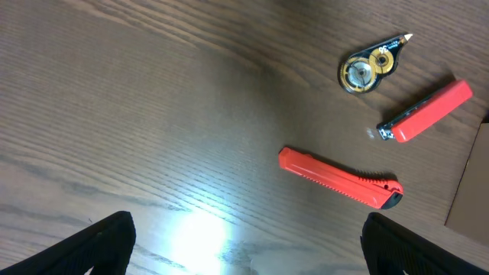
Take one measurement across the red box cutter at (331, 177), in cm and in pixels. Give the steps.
Real size ≈ 14.5 cm
Edges: (279, 162), (400, 198)
Apparent size = √((400 - 279)² + (198 - 162)²) = 126 px
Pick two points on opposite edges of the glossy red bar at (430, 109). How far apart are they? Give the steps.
Real size ≈ 2.3 cm
Edges: (425, 102), (438, 120)
Apparent size = √((438 - 425)² + (120 - 102)²) = 22 px
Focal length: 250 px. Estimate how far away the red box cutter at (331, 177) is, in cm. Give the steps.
Distance from the camera = focal length × real size / apparent size = 250 × 14.5 / 126 = 28.8 cm
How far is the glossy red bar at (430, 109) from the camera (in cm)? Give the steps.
Distance from the camera = focal length × real size / apparent size = 250 × 2.3 / 22 = 26.1 cm
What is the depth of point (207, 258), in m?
0.29
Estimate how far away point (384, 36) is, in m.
0.29
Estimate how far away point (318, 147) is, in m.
0.29
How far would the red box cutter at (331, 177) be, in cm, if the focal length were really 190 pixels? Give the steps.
Distance from the camera = focal length × real size / apparent size = 190 × 14.5 / 126 = 21.9 cm
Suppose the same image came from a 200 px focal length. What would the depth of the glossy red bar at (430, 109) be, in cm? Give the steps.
Distance from the camera = focal length × real size / apparent size = 200 × 2.3 / 22 = 20.9 cm
